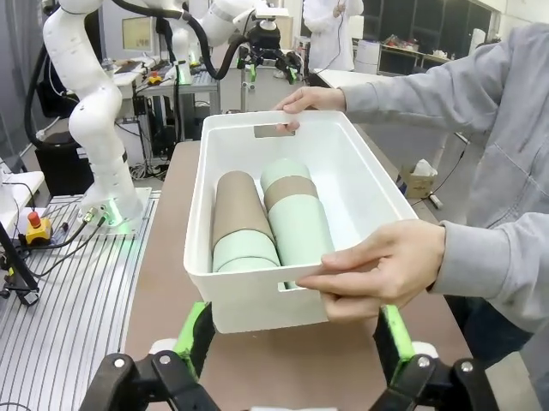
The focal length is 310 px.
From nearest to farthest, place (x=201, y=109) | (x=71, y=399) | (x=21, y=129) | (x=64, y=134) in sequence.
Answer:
(x=71, y=399)
(x=64, y=134)
(x=201, y=109)
(x=21, y=129)

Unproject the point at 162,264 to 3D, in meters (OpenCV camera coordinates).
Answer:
(-0.227, 0.098, 0.595)

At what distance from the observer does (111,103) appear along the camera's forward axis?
0.694 meters

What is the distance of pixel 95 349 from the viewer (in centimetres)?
56.2

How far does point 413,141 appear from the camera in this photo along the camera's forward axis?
11.164 feet

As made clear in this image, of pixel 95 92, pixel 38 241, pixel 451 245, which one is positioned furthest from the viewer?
pixel 38 241

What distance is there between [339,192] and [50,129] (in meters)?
5.066

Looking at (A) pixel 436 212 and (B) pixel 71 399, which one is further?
(A) pixel 436 212

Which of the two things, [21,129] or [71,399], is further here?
[21,129]

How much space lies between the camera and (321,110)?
1.840 feet

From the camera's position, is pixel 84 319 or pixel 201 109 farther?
pixel 201 109

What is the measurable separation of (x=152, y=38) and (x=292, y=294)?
3260mm

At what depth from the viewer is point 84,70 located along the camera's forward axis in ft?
1.977

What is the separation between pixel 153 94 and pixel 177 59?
13.26 inches

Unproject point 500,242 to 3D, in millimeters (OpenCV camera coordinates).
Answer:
(236, 28, 257)

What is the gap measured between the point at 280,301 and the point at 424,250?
0.158 meters

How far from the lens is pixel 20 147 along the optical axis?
3.416 meters

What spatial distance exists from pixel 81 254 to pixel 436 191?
279.2 centimetres

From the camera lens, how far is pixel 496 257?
25.3 cm

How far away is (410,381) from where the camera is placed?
0.079 metres

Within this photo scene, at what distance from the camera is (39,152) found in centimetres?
187.3

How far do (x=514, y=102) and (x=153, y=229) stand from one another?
78.8cm

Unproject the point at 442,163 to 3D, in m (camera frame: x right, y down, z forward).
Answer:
(1.887, -0.586, 3.056)
